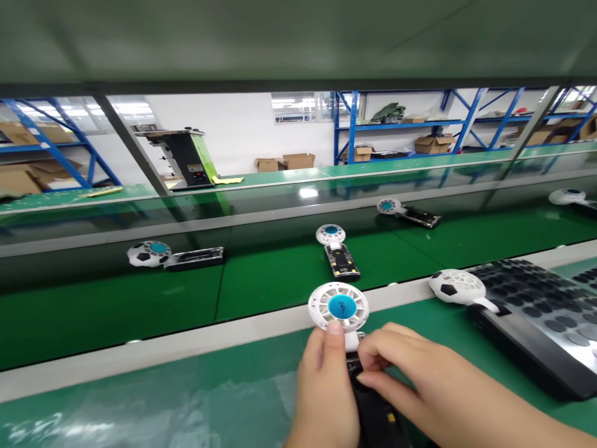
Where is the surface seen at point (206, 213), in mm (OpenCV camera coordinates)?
(-506, -80, 1107)

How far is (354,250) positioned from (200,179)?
884 mm

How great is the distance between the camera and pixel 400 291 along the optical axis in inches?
12.12

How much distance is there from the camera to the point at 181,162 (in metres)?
0.91

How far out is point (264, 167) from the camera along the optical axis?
2.71 m

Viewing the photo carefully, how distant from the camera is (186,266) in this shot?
39.8 cm

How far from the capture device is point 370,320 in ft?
0.86

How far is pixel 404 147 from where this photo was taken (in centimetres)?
326.5

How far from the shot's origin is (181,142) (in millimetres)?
870

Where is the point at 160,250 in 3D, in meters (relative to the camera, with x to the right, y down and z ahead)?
(-0.257, 0.067, 0.380)

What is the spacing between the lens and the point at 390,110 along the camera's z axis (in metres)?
2.86

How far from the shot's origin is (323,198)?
13.994 feet

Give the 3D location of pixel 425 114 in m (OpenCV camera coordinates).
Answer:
(1.995, -2.283, 2.986)
